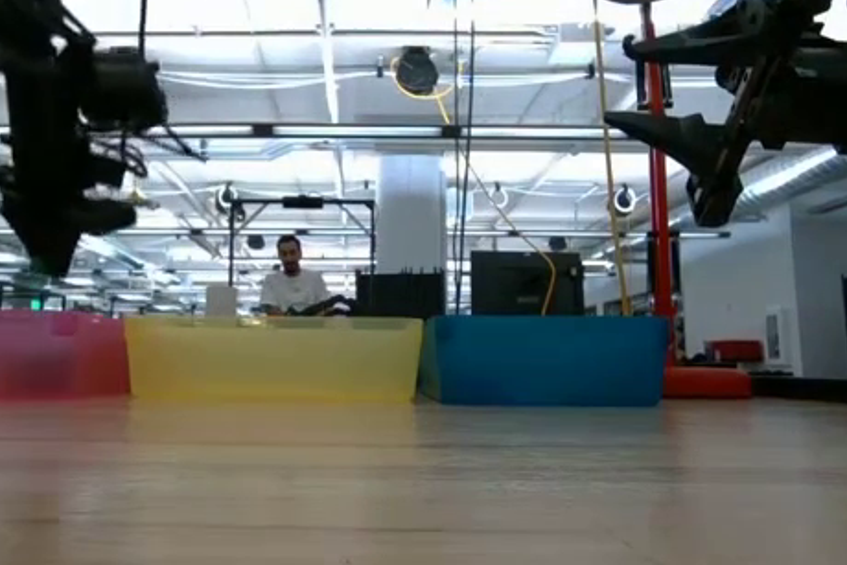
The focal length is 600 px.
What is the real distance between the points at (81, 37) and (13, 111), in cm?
8.8
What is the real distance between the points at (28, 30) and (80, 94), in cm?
6.9
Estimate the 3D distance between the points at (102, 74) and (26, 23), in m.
0.068
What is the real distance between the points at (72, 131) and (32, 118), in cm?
3.6
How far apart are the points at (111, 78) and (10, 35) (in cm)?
8.5
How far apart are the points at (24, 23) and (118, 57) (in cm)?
8.9
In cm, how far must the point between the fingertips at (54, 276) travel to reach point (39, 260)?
2.3
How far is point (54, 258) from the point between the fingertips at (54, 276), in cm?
3.8
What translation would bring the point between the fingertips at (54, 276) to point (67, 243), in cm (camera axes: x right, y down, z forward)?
2.5, -3.2, -2.4
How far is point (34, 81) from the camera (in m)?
0.510
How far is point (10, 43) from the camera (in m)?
0.531
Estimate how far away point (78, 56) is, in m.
0.553
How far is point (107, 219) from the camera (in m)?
0.534
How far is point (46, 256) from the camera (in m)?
0.586
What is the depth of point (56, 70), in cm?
52.1
